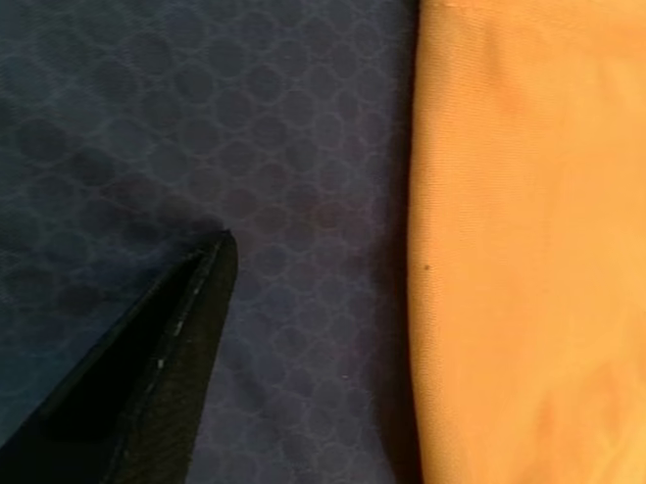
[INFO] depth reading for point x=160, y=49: 11.0 cm
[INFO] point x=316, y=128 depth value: 12.6 cm
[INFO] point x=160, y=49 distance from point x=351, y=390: 7.9 cm
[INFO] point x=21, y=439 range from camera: 7.6 cm
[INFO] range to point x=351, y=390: 14.1 cm
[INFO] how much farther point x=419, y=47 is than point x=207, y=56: 2.5 cm
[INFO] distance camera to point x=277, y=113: 12.1 cm
